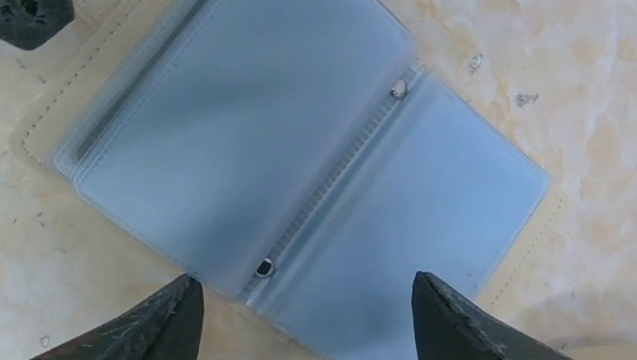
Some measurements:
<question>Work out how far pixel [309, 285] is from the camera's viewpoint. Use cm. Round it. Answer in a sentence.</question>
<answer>The camera sees pixel [309, 285] at a depth of 17 centimetres.</answer>
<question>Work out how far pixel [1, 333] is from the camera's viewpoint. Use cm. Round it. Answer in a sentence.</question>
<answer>The camera sees pixel [1, 333] at a depth of 15 centimetres.</answer>
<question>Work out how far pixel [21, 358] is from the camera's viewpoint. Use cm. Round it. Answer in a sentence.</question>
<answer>The camera sees pixel [21, 358] at a depth of 15 centimetres.</answer>
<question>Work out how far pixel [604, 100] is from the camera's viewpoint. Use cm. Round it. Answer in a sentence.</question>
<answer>The camera sees pixel [604, 100] at a depth of 21 centimetres.</answer>
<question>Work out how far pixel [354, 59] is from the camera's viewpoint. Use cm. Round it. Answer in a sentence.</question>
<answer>The camera sees pixel [354, 59] at a depth of 16 centimetres.</answer>
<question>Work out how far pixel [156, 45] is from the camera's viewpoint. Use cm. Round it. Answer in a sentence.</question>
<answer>The camera sees pixel [156, 45] at a depth of 15 centimetres.</answer>
